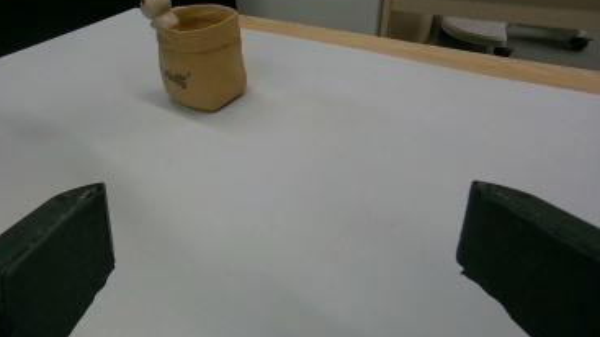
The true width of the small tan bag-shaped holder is 73 mm.
